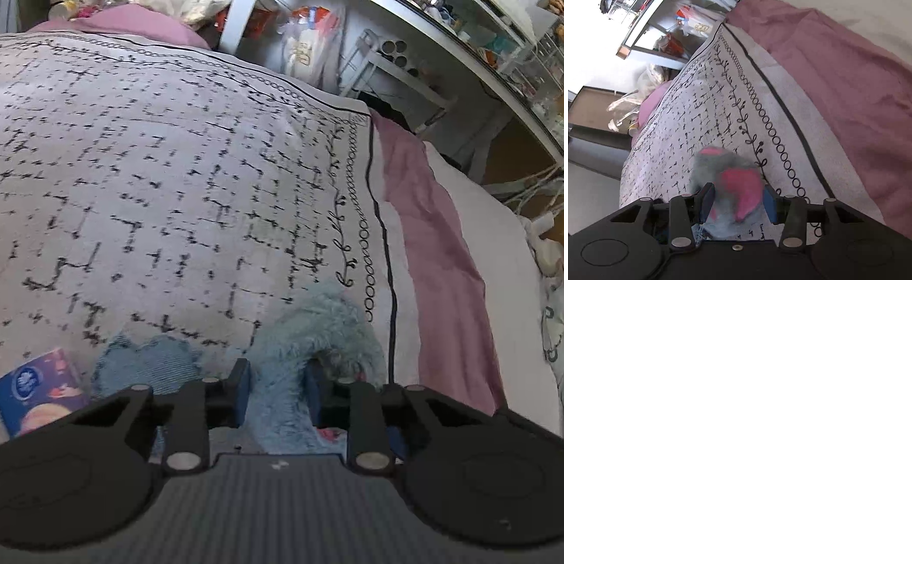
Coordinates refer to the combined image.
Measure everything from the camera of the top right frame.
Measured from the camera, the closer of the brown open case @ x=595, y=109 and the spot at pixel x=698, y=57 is the spot at pixel x=698, y=57.
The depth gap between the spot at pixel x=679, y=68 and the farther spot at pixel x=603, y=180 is 68 cm.
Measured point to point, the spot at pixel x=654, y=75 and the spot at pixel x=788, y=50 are 65 cm apart.
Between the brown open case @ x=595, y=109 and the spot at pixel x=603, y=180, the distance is 93 cm.
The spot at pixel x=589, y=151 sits 121 cm from the camera.
